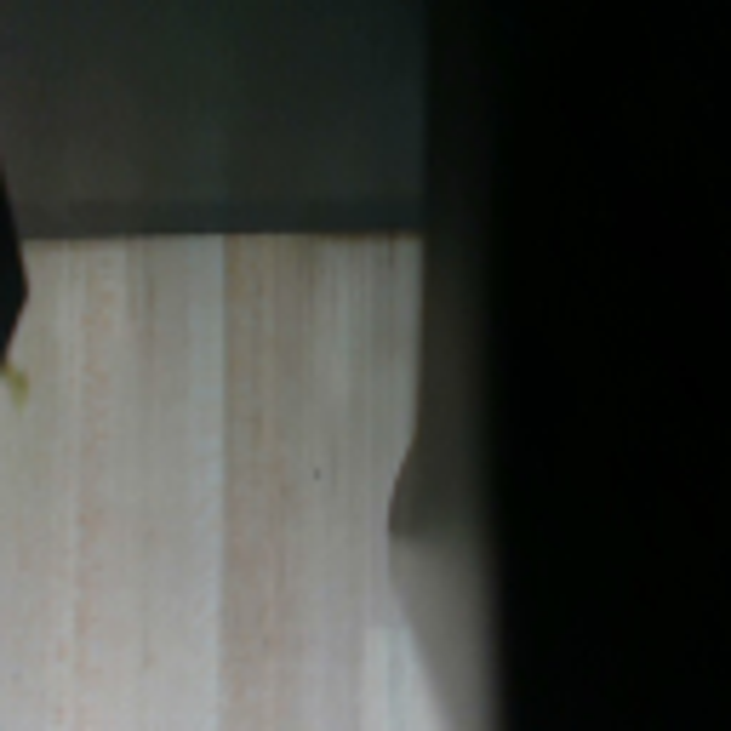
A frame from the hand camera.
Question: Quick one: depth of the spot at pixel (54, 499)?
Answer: 16.4 cm

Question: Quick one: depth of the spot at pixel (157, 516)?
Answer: 16.3 cm

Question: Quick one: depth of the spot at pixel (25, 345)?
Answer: 16.6 cm

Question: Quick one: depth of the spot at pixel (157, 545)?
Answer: 16.2 cm

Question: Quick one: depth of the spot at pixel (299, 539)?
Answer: 16.1 cm

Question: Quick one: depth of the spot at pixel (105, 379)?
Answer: 16.5 cm

